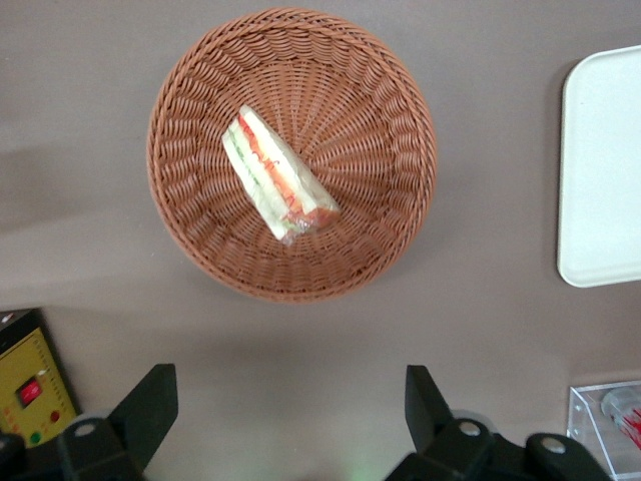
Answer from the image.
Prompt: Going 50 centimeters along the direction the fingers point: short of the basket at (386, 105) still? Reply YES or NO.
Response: NO

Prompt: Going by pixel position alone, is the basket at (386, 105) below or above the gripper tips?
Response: above

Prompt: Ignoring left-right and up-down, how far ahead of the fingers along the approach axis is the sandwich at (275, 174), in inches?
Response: around 8.0 inches

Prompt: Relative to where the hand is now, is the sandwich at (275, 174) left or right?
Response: left

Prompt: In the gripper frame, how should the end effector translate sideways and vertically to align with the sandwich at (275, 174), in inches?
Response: left by 1.1 inches, then up by 3.3 inches

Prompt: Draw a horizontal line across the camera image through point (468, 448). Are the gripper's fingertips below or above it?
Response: above

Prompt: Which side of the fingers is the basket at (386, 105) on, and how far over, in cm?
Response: right by 7.8 centimeters

